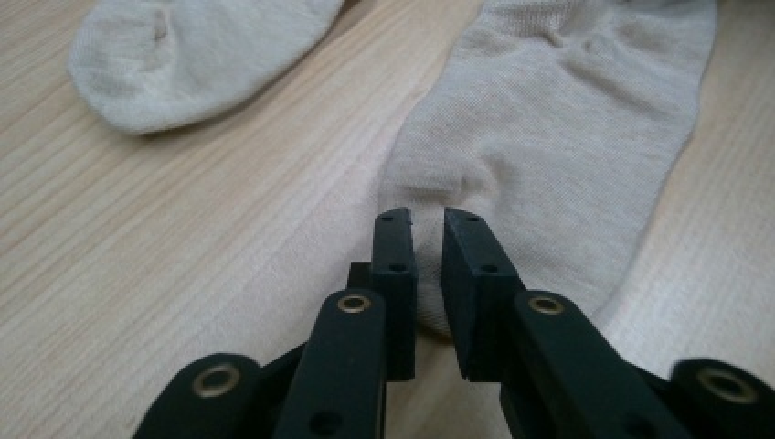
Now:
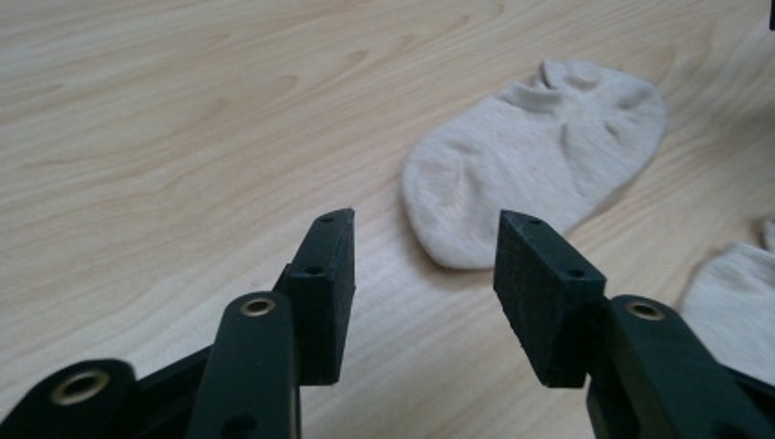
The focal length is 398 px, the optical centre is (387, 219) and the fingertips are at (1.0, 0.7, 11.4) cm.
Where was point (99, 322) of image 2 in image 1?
out of view
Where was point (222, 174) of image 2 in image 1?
out of view
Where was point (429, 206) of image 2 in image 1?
[128, 75]
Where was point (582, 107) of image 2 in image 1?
out of view
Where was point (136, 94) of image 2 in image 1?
out of view
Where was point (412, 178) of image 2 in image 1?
[86, 44]
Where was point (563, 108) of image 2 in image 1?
out of view
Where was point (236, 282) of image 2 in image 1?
out of view
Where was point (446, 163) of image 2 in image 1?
[137, 17]
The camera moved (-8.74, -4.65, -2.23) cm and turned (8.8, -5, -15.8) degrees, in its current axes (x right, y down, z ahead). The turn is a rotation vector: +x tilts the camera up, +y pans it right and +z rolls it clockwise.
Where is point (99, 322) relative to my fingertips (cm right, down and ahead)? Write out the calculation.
Match in image 1: out of view, so can't triangulate
Depth by eye ≈ 15.1 cm
Right of the camera ≈ -11.1 cm
Down from the camera ≈ 3.9 cm
From the fingertips = (right, down, depth) - fingertips = (-11.1, 3.9, 15.1) - (1.0, 0.7, 11.4) = (-12.1, 3.2, 3.7) cm
Between the fingers? no
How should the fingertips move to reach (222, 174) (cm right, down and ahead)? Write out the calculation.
Match in image 1: out of view, so can't triangulate
Depth by eye ≈ 19.3 cm
Right of the camera = (x - centre x) * depth / focal length = (222 - 387) * 19.3 / 398 = -8.0 cm
Down from the camera = (y - centre y) * depth / focal length = (174 - 219) * 19.3 / 398 = -2.2 cm
From the fingertips = (right, down, depth) - fingertips = (-8.0, -2.2, 19.3) - (1.0, 0.7, 11.4) = (-9.0, -2.9, 7.9) cm
Between the fingers? no
